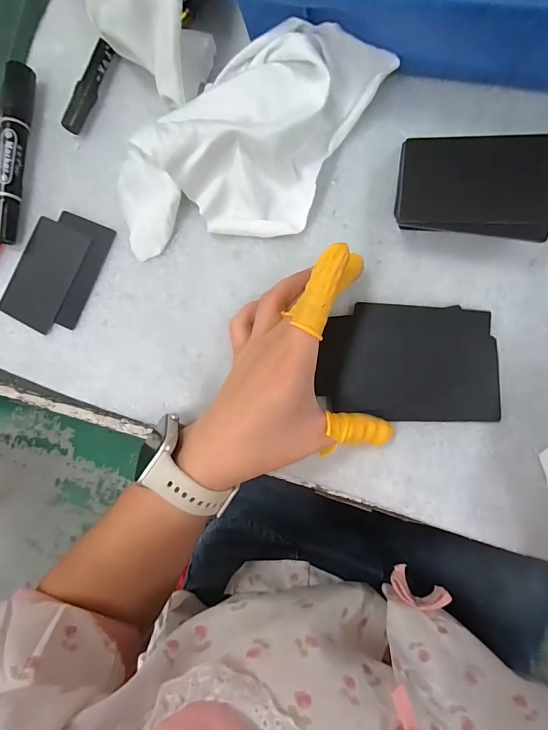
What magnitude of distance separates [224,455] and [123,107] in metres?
0.288

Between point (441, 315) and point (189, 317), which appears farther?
point (189, 317)

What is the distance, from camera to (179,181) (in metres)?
0.261

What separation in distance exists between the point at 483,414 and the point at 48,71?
430 millimetres

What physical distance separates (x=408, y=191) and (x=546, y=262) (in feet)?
0.323

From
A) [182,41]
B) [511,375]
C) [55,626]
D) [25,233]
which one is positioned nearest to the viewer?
[55,626]

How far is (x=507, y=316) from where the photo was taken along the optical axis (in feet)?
0.790

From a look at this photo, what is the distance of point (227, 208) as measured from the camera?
27.0cm

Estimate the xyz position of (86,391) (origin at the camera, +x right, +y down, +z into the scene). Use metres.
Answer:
(-0.145, 0.021, 0.290)

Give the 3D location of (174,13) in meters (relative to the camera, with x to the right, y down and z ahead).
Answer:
(-0.065, -0.229, 0.245)

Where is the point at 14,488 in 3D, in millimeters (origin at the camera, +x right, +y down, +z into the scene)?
(-802, 382, 1163)

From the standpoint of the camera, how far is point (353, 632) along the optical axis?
0.816 ft

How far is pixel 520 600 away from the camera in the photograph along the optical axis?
345mm

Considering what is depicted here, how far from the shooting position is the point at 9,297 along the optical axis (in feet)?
1.006

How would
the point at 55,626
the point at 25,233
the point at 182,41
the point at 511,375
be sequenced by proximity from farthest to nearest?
the point at 25,233, the point at 182,41, the point at 511,375, the point at 55,626

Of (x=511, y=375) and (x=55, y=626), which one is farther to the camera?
(x=511, y=375)

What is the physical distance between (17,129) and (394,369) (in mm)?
347

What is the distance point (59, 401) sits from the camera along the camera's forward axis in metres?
0.296

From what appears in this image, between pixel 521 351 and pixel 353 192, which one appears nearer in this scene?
pixel 521 351

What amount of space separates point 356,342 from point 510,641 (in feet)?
1.047

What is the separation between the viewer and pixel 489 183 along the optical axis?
229 mm

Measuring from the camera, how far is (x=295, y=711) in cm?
16.4

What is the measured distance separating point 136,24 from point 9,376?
27.3cm
